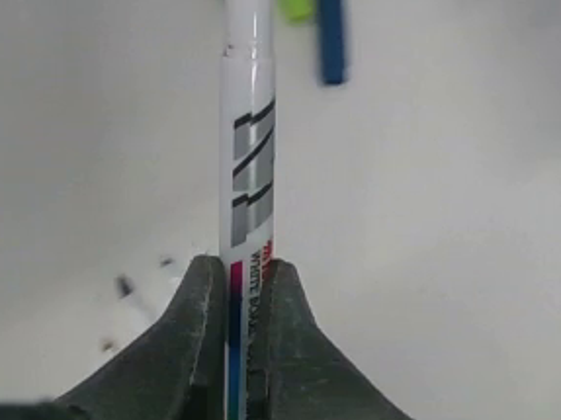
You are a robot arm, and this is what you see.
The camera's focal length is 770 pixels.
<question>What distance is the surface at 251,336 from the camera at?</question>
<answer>~0.107m</answer>
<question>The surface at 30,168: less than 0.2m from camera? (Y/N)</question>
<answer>N</answer>
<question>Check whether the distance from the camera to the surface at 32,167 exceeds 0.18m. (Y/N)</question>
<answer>Y</answer>
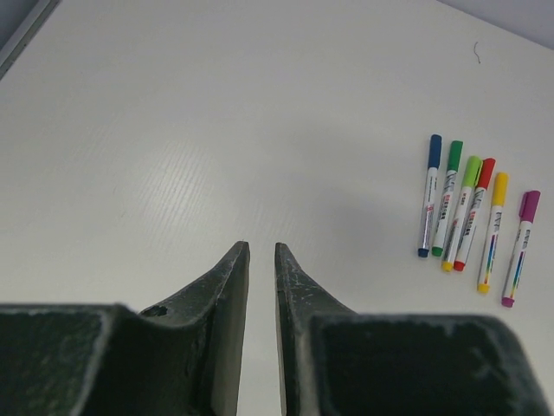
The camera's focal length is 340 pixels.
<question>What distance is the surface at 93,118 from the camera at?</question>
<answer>~0.342m</answer>
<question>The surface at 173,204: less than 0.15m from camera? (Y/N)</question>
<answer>N</answer>
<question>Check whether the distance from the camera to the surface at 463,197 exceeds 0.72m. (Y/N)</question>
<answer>N</answer>
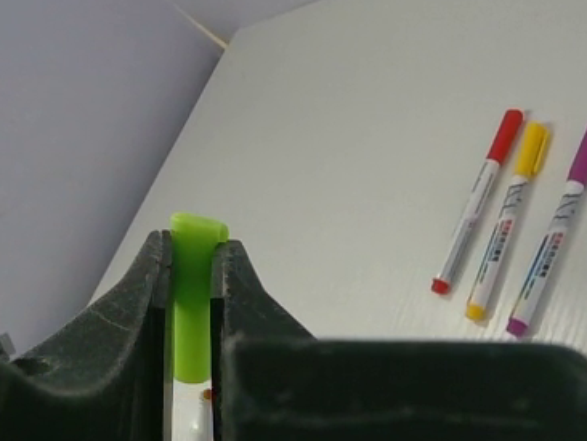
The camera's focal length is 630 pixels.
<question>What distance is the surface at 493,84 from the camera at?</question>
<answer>~0.493m</answer>
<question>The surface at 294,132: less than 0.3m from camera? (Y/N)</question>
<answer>N</answer>
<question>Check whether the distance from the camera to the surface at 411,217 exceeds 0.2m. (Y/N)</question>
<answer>Y</answer>
